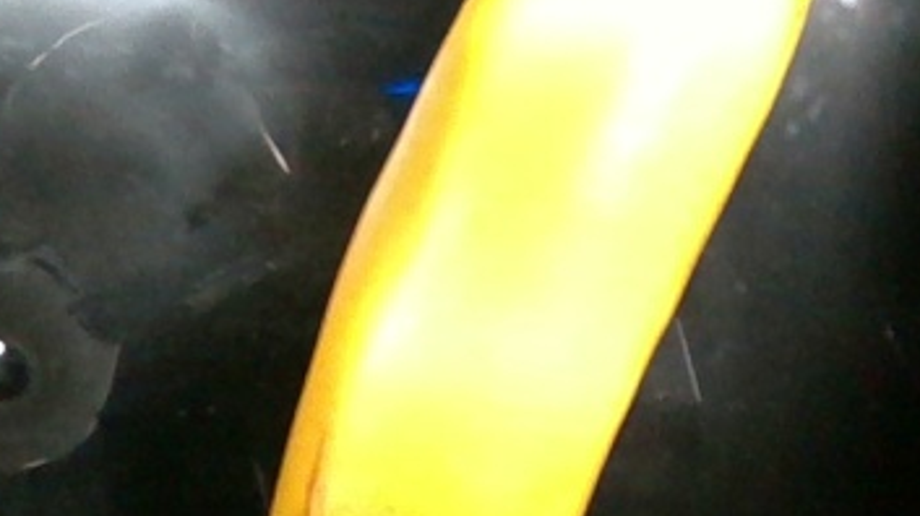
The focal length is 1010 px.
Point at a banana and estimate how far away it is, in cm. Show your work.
Pixel: (608, 71)
Opposite edges: (351, 252), (654, 350)
Span in pixels = sqrt((654 - 351)^2 + (350 - 252)^2) = 318 px
Real span: about 3.5 cm
Distance = focal length * real span / span in pixels = 1010 * 3.5 / 318 = 11.1 cm
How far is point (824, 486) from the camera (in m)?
0.153
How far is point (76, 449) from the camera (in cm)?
15.0
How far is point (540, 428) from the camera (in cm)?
11.0
